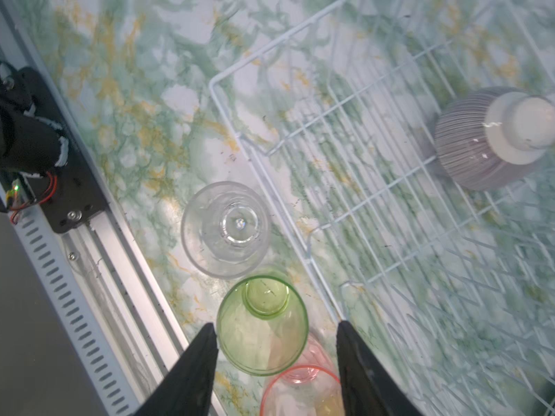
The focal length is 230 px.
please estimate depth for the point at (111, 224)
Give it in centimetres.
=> It's 30.3 cm away.
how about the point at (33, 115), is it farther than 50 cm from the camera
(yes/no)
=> No.
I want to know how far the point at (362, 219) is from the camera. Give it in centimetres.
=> Roughly 30.3 cm.
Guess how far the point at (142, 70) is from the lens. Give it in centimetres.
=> 30.4 cm.
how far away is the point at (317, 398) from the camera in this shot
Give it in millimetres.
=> 60 mm.
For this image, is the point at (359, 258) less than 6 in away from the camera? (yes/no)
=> No.
